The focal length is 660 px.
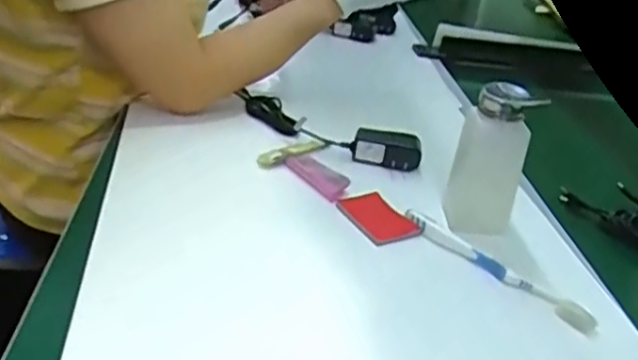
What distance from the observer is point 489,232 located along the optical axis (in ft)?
1.999

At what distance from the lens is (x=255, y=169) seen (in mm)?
682

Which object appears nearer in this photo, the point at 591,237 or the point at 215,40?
the point at 591,237

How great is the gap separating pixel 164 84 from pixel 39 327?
0.385m

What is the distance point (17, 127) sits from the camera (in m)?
0.776

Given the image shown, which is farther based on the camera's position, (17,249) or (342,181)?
(17,249)

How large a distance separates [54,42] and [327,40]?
19.47 inches

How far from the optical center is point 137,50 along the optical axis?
69.4cm

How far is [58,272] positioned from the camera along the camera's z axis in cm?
48.2

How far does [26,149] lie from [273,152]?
29.5 centimetres

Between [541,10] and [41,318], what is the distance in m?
1.474

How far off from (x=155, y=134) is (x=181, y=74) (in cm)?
8.1

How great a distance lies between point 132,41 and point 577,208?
50.3 cm

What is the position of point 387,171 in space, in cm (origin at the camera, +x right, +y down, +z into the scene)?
(7.3, -0.9, 70.4)

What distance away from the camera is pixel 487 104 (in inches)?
22.40

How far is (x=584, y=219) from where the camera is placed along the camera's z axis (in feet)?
2.302

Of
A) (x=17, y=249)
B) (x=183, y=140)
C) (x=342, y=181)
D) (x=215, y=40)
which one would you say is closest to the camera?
(x=342, y=181)

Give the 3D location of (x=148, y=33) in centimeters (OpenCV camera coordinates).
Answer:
(-17.7, -15.1, 68.4)

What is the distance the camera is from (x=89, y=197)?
57.8 centimetres

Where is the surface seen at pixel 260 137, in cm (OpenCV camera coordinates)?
(-6.3, -4.6, 70.8)

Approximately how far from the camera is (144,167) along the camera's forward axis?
666 millimetres

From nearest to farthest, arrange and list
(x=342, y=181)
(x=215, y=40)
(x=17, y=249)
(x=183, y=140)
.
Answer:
(x=342, y=181), (x=183, y=140), (x=215, y=40), (x=17, y=249)

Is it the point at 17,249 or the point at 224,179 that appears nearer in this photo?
the point at 224,179
